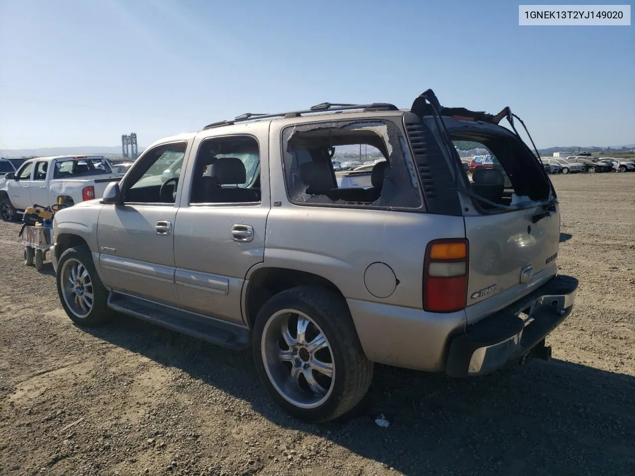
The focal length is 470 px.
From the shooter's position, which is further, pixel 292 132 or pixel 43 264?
pixel 43 264

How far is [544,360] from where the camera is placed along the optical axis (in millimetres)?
3764

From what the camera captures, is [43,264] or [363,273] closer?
[363,273]

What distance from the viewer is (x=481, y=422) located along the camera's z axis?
302 cm

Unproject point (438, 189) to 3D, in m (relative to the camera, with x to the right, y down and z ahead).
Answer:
(0.66, -0.27, 2.54)

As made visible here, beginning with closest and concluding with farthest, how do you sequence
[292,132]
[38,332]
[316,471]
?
[316,471], [292,132], [38,332]

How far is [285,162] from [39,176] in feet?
37.4

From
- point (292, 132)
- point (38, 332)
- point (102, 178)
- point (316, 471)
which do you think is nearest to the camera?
point (316, 471)

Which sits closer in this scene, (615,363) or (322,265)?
(322,265)

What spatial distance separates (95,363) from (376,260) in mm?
2842

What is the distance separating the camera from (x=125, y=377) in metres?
3.77

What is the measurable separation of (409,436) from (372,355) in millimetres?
610

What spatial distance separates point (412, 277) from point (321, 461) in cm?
120

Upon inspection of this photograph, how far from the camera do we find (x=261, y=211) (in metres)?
3.24

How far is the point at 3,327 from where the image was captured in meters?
4.95

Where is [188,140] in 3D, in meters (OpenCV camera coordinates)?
(-1.09, -0.83, 3.96)

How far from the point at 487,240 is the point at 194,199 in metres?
2.28

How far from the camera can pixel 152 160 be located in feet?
14.8

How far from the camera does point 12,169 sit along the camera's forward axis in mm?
19969

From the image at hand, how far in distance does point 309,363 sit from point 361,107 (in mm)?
1728

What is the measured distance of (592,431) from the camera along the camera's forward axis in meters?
2.91

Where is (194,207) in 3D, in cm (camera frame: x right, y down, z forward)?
(-98, -24, 371)

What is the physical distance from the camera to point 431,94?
2.73 m
